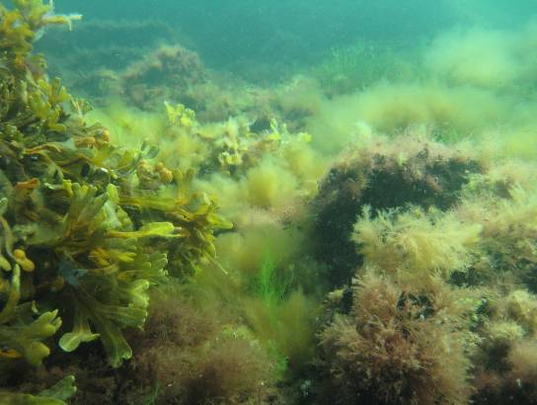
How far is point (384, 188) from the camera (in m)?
0.59
